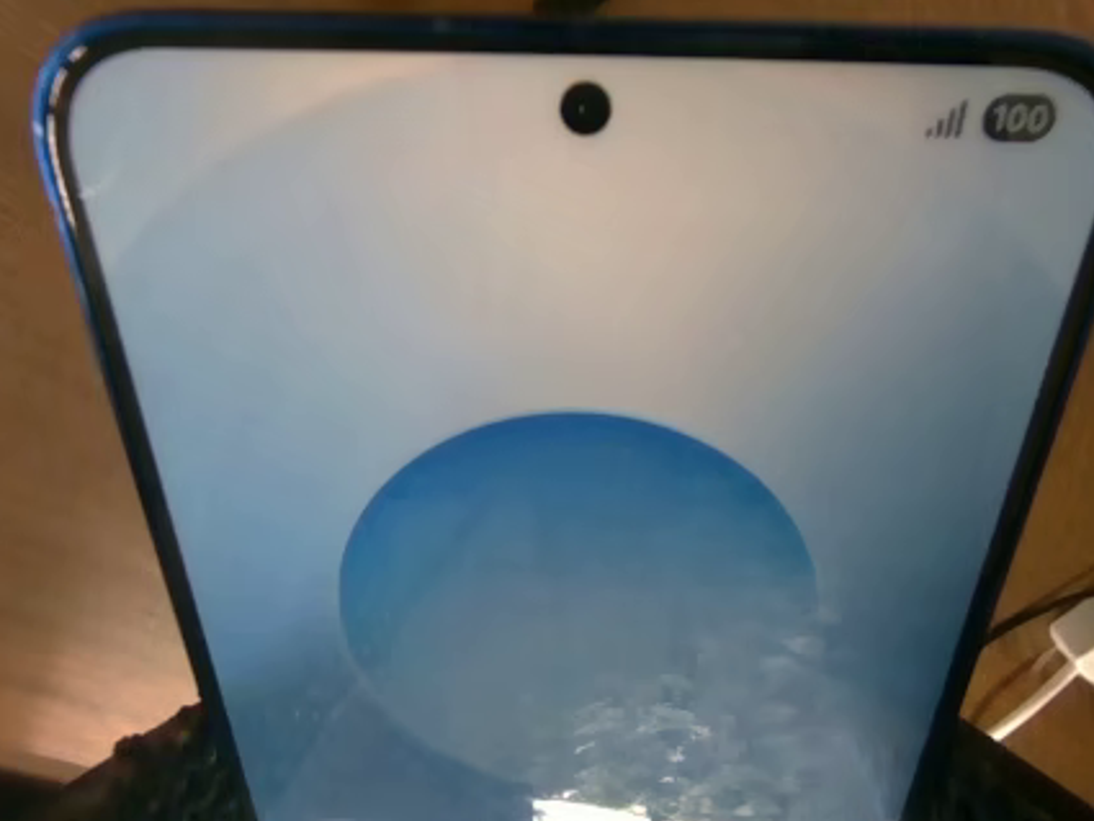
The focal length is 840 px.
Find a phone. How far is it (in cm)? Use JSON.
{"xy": [590, 304], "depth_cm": 6.3}
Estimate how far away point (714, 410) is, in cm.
6.8
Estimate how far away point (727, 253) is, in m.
0.062
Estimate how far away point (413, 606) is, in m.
0.077
